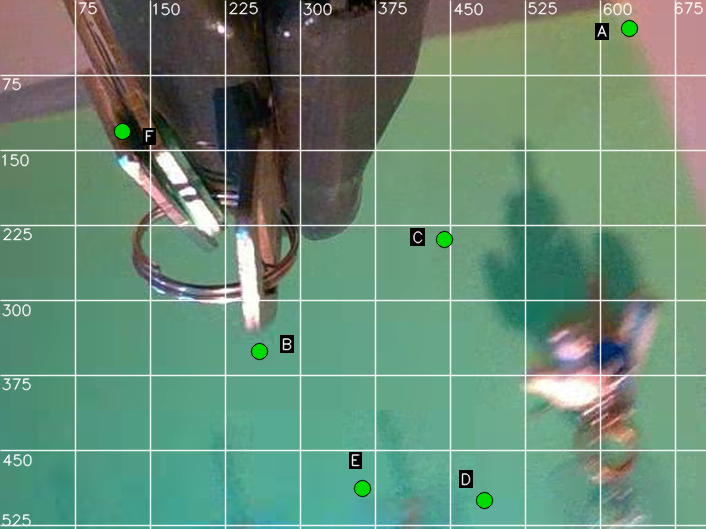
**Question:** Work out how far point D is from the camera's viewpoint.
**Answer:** 26.5 centimeters.

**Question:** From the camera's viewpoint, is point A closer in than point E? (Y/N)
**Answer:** N.

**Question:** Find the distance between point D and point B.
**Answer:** 13.5 centimeters.

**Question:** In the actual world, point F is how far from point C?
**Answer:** 25.7 centimeters.

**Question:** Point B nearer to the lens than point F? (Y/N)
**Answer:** N.

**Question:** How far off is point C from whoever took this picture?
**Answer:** 31.3 centimeters.

